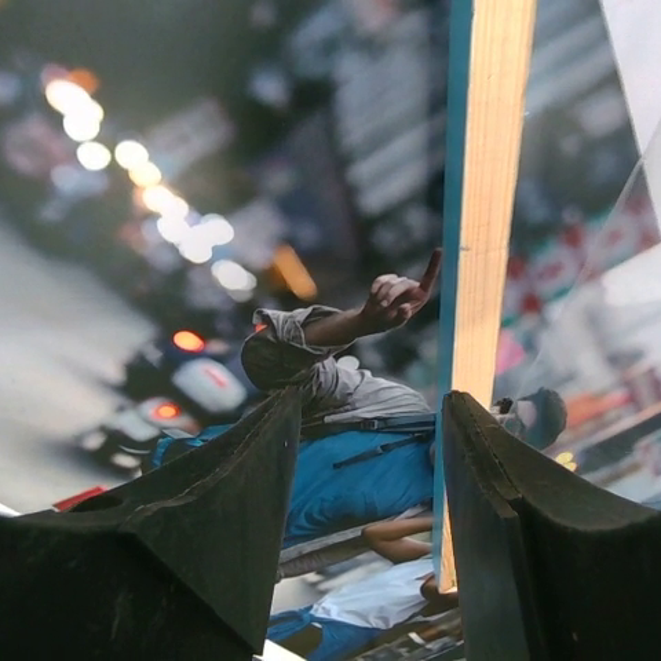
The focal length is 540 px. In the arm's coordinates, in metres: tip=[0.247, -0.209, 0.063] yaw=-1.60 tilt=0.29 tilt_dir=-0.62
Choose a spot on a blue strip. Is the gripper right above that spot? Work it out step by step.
Blue strip: pixel (456, 86)
Spot straight below the gripper: (358, 318)
Error right in the image ~ 0.027 m
Error up in the image ~ 0.075 m
Image right, in the arm's axes = (cos(yaw), sin(yaw)) = (cos(-1.60), sin(-1.60)) = (-0.029, -1.000)
Image up, in the arm's axes = (-sin(yaw), cos(yaw)) = (1.000, -0.029)
Move = error right * image right + error up * image up = 0.027 * (-0.029, -1.000) + 0.075 * (1.000, -0.029) = (0.074, -0.029) m
New position = tip + move = (0.247, -0.209) + (0.074, -0.029) = (0.321, -0.238) m
Distance to move = sqrt(0.074**2 + (-0.029)**2) = 0.079 m
Lined up (within 0.02 m)? 0.079 >= 0.02, so no
